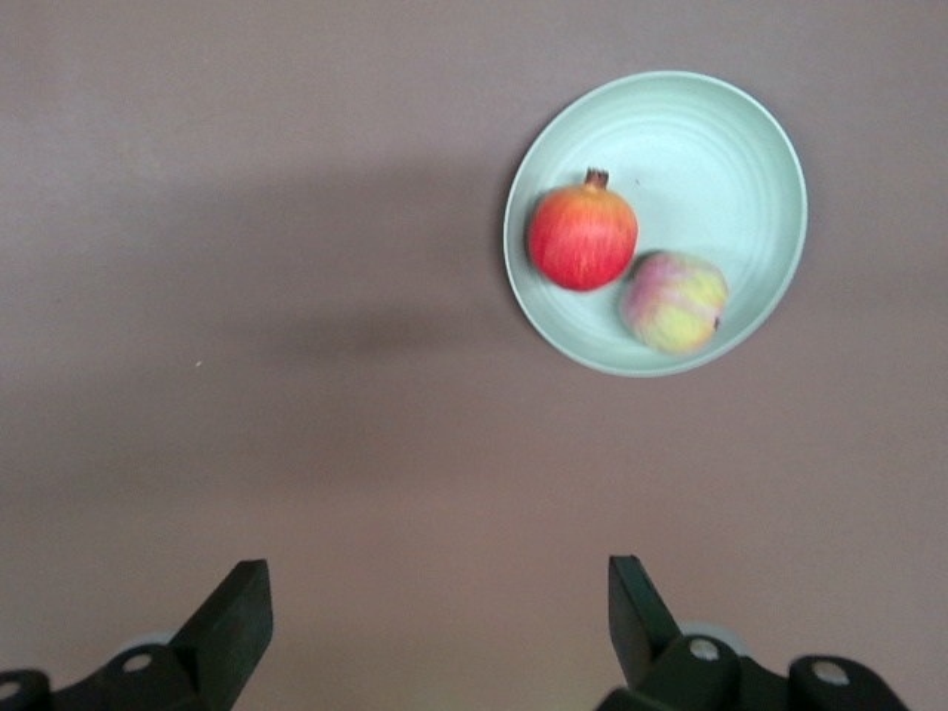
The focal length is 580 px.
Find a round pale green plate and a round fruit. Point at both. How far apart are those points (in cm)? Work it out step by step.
Round pale green plate: at (702, 162), depth ≈ 42.6 cm
Round fruit: at (584, 228), depth ≈ 38.5 cm
Difference in the image plane ≈ 11.4 cm
Depth difference = 42.6 − 38.5 = 4.1 cm
Distance = √(difference in the image plane² + depth difference²) = √(11.4² + 4.1²) = 12.1 cm
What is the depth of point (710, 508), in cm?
53.3
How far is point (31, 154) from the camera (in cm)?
44.9
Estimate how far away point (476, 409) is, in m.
0.51
